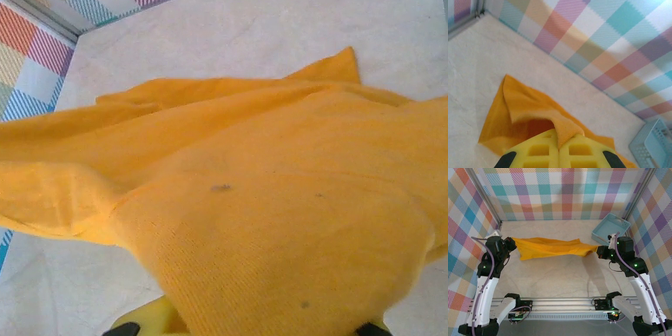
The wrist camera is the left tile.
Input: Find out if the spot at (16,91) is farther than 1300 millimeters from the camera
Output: no
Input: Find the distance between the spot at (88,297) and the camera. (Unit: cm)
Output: 55.6
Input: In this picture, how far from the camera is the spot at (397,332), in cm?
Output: 31.0
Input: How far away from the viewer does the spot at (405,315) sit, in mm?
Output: 311
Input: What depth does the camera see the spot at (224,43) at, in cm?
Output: 56.3
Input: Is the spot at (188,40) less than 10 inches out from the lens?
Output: no
